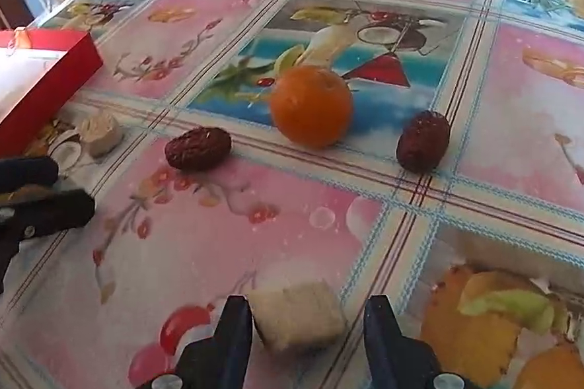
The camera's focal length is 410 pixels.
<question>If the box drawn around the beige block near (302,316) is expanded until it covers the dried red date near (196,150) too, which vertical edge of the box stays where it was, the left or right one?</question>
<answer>Right</answer>
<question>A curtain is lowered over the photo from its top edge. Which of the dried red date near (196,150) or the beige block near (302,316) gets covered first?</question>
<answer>The dried red date</answer>
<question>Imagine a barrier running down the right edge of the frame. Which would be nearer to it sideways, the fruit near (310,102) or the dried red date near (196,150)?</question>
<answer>The fruit</answer>
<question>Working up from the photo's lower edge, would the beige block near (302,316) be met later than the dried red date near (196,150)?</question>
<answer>No</answer>
